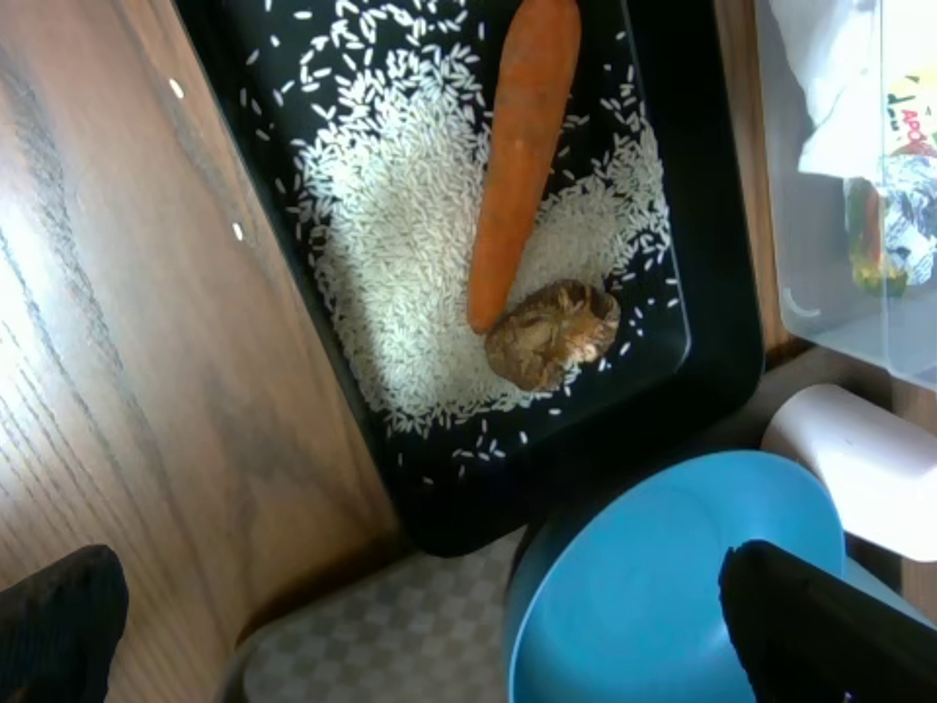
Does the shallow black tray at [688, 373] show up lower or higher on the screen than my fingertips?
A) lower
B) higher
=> B)
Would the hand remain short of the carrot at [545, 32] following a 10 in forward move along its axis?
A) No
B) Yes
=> A)
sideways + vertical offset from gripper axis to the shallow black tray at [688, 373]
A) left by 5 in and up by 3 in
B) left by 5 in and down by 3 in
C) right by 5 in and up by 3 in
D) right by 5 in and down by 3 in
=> D)
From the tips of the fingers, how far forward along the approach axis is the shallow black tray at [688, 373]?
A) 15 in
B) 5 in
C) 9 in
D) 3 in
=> C)
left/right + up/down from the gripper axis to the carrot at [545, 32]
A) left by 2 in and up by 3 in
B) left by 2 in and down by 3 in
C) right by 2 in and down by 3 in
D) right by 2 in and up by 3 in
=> D)
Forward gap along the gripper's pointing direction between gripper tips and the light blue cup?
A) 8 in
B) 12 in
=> A)
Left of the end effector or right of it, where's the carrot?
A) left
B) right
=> B)
